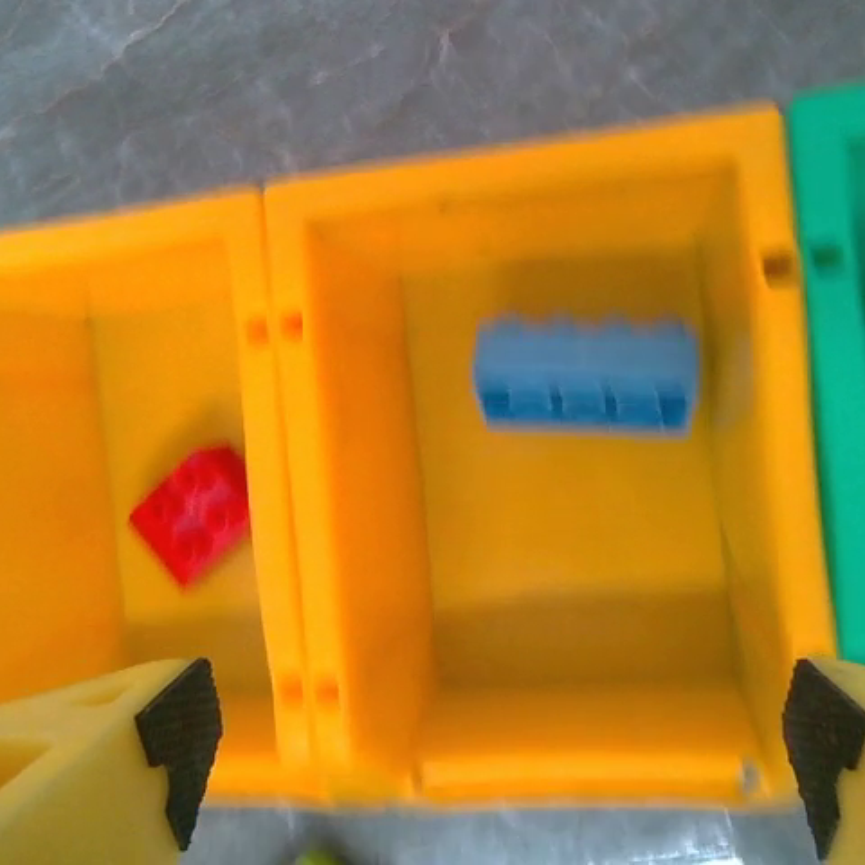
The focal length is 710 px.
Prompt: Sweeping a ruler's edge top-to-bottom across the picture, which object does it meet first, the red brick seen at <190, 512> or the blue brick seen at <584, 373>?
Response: The blue brick

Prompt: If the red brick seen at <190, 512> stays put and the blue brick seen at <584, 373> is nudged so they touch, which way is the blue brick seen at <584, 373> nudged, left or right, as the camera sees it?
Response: Left

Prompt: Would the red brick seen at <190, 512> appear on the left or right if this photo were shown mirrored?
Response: Right

